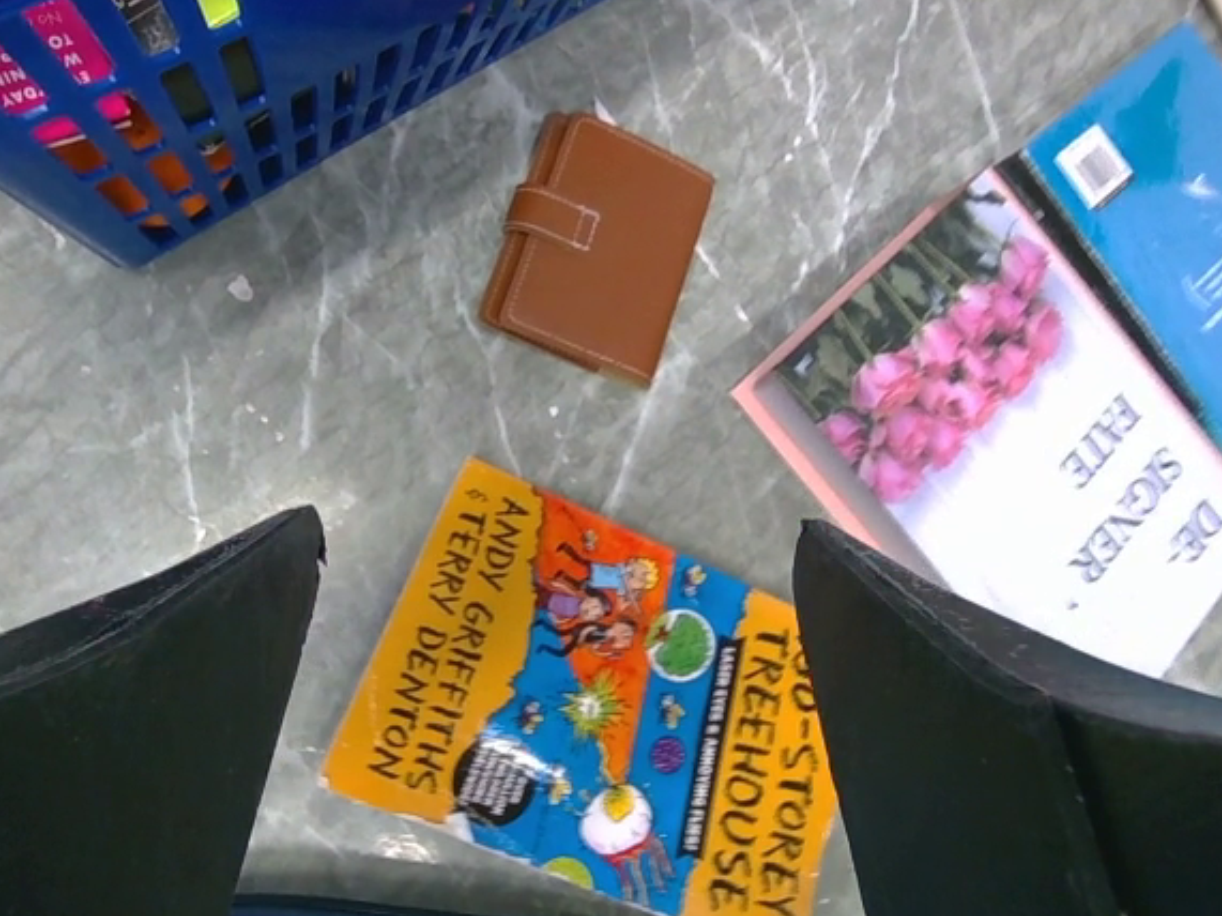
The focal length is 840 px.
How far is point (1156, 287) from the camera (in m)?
0.418
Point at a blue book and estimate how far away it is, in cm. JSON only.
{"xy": [1154, 172], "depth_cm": 42.8}
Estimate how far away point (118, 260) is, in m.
0.301
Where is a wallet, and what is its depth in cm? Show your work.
Location: (606, 215)
Endpoints: (507, 214), (686, 274)
Size in pixels = √((686 - 507)² + (274 - 214)²) = 189 px
Physical size ≈ 8.2 cm
Depth = focal length × physical size / size in pixels = 840 × 8.2 / 189 = 36.4 cm
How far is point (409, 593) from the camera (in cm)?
31.1
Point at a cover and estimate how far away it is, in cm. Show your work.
Location: (578, 696)
Endpoints: (555, 874), (693, 558)
Size in pixels = √((693 - 555)² + (874 - 558)²) = 345 px
Physical size ≈ 12.9 cm
Depth = focal length × physical size / size in pixels = 840 × 12.9 / 345 = 31.4 cm
